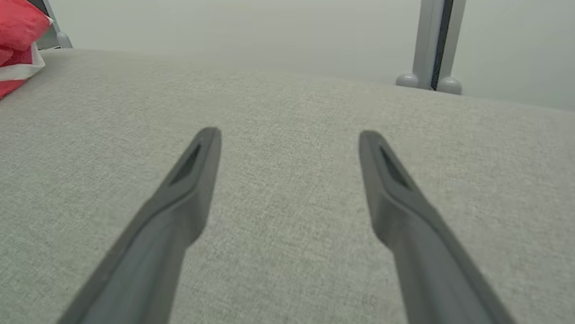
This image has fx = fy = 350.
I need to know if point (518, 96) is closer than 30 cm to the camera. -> no
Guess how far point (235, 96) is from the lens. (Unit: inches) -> Roughly 13.7 in from the viewpoint.
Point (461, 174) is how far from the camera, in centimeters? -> About 23.3 cm.
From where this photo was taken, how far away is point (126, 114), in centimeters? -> 33.3 cm.
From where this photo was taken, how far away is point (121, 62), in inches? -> It's 18.3 in away.
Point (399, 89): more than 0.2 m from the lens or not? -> yes
